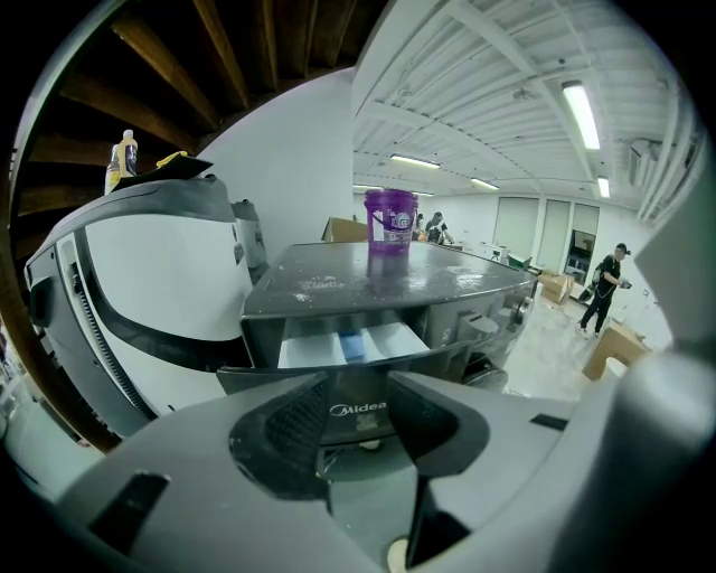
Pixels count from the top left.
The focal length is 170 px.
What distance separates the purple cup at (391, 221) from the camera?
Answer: Approximately 18.4 in.
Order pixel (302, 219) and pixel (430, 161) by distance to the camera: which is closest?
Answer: Looks like pixel (302, 219).
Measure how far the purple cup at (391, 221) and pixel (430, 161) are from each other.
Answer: It's about 160.4 in.
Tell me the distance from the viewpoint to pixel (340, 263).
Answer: I'd say 14.2 in.
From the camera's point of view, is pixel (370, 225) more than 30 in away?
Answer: no
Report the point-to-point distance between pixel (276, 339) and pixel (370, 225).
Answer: Roughly 17.7 in.
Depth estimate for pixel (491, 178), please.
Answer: Roughly 134.8 in from the viewpoint.
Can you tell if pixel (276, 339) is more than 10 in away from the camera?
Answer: no
